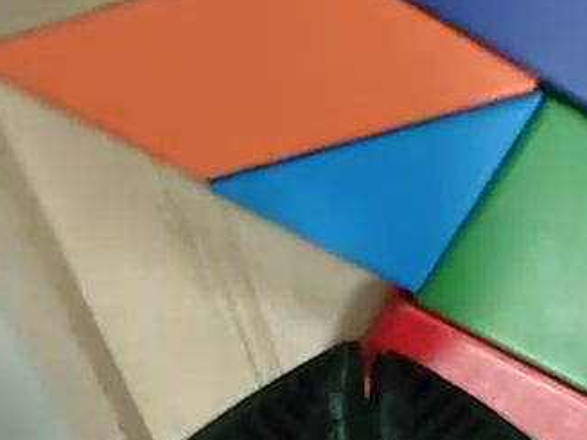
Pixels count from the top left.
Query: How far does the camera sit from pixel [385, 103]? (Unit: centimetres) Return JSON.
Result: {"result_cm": 12.1}
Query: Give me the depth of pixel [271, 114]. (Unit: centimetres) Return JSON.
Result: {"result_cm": 12.3}
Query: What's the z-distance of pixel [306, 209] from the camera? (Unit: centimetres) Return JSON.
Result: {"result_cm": 12.8}
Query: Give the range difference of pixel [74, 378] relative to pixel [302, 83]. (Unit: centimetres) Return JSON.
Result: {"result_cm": 2.5}
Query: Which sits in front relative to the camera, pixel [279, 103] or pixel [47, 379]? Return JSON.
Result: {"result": "pixel [279, 103]"}
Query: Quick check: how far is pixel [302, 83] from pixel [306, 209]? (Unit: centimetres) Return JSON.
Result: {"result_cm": 2.0}
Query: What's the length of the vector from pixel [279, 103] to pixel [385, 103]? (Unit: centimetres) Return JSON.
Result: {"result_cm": 1.6}
